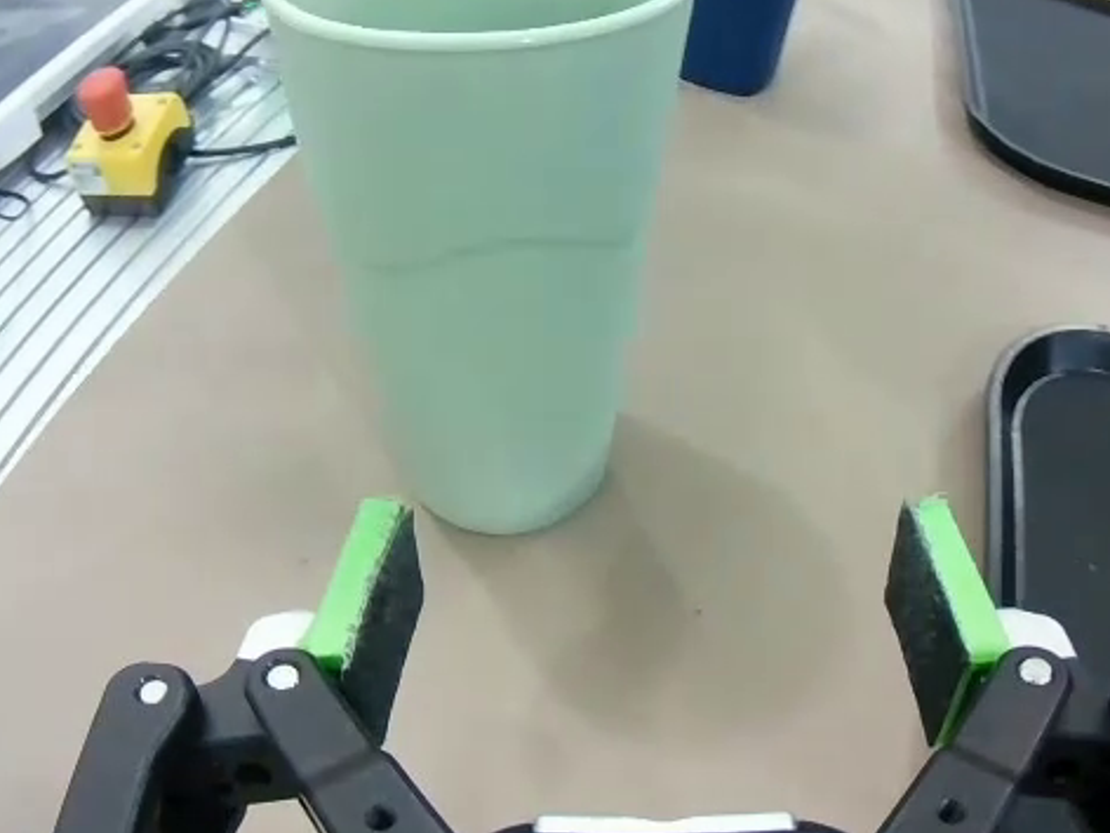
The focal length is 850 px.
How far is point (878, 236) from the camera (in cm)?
36.7
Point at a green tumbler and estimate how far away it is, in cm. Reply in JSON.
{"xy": [480, 45], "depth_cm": 12.7}
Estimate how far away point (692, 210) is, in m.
0.37
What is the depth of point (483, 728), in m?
0.20
